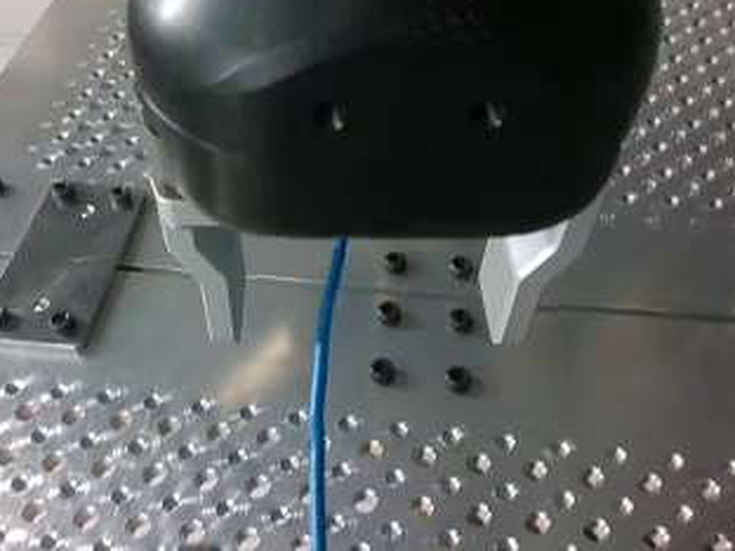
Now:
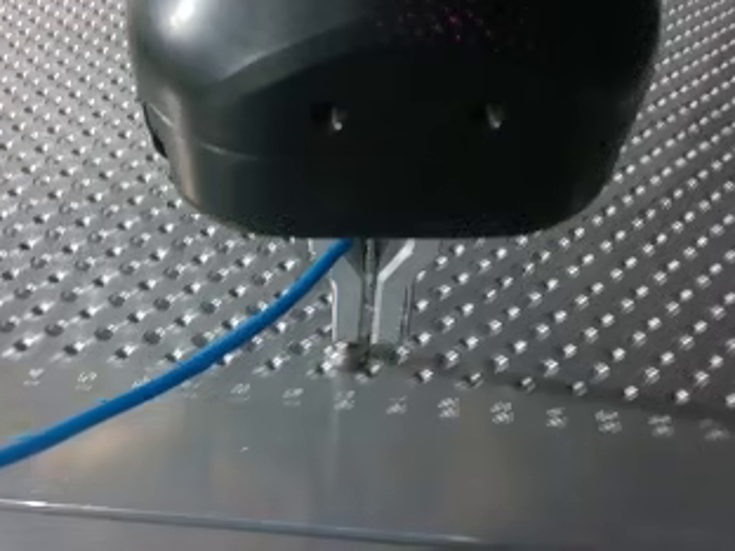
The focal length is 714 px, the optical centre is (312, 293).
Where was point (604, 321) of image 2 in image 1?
out of view
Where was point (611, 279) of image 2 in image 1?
out of view
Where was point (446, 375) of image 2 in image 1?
out of view
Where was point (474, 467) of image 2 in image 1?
out of view
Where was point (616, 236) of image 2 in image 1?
out of view
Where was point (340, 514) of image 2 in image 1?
out of view
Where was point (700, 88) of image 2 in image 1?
out of view
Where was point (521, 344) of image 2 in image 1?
out of view
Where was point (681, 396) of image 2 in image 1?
out of view
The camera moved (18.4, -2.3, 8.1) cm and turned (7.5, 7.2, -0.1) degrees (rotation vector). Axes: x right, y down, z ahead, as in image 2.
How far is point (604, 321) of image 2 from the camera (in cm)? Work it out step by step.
In image 1: out of view, so can't triangulate
Estimated depth ~ 31.4 cm
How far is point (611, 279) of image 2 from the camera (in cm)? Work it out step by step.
In image 1: out of view, so can't triangulate
Estimated depth ~ 33.1 cm
